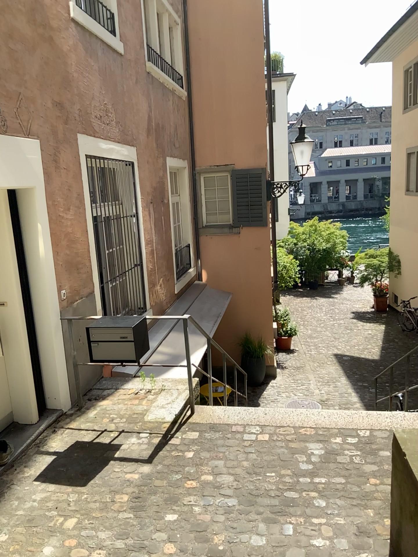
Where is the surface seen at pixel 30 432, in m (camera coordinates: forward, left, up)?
(3.78, 1.46, -1.28)

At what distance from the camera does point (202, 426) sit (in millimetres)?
3852

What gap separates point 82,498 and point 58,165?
9.27ft

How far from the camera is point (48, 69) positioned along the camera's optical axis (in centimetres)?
410

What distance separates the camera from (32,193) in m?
3.70

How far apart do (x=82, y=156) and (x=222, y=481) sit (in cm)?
335

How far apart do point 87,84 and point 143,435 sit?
3.49 meters

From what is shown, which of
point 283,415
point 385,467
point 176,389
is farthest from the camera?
point 176,389

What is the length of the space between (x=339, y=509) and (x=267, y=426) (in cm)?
106

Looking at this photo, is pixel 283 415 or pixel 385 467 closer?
pixel 385 467

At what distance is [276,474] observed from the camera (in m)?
3.16

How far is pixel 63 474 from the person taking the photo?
3.30 metres

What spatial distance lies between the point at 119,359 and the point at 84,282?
127cm

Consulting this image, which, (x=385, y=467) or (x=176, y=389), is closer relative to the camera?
(x=385, y=467)

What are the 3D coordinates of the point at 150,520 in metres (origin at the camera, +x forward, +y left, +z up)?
(2.79, 0.36, -1.46)

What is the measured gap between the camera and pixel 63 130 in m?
4.32

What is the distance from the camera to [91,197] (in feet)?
16.1

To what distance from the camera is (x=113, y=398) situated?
4457 millimetres

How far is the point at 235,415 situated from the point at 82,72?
3.67 meters

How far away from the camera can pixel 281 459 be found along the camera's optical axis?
10.9ft

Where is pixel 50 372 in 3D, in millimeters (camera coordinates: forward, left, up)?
(4223, 1457, -869)

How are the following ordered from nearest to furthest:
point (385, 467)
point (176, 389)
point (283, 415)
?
1. point (385, 467)
2. point (283, 415)
3. point (176, 389)
